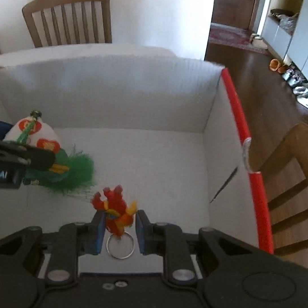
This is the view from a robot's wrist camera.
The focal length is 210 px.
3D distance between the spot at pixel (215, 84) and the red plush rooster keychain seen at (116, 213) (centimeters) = 16.7
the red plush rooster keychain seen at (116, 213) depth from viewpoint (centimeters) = 14.3
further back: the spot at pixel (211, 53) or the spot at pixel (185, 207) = spot at pixel (211, 53)
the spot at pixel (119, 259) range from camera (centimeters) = 18.7
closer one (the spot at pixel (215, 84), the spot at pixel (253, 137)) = spot at pixel (215, 84)
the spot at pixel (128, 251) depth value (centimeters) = 19.2
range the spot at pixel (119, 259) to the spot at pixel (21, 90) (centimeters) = 22.5
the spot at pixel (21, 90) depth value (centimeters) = 21.5
